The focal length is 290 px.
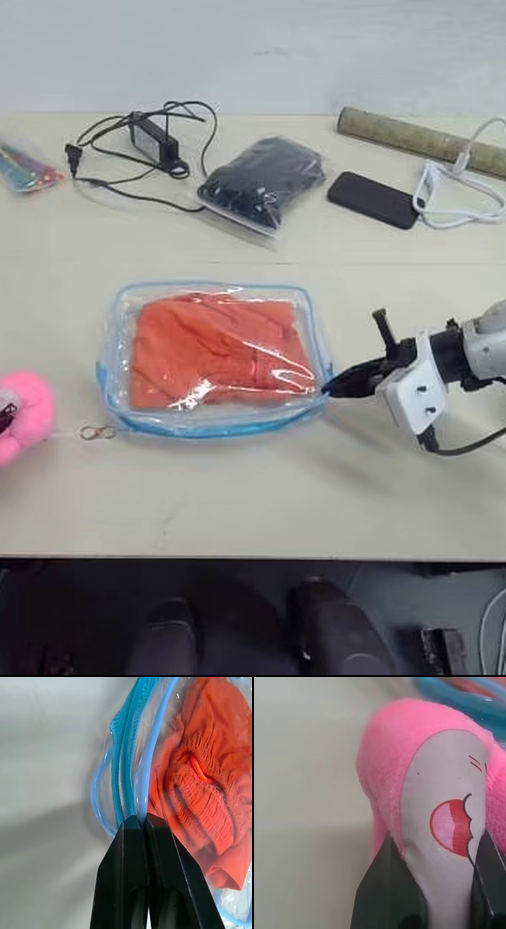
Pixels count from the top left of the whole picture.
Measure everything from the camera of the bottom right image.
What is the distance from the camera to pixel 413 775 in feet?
0.219

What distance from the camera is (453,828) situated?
0.062 meters

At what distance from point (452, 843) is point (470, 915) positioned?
0.015 m

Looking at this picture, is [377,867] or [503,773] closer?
[377,867]

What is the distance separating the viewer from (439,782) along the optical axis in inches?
2.55

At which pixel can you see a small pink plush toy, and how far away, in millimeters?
(458,795), 64 millimeters

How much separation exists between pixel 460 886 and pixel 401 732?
40 millimetres

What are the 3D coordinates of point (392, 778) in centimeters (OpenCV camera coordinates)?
(0.3, -0.6, 7.0)

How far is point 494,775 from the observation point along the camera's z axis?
0.092 m

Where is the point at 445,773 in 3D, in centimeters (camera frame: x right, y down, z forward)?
(1.5, -0.7, 6.6)

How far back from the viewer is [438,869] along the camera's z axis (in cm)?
6.0

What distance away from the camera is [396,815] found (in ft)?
0.219

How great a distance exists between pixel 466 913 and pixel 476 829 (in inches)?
0.73

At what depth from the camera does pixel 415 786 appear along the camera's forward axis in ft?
0.215

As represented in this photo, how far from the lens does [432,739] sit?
7.0 centimetres

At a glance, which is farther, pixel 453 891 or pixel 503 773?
pixel 503 773
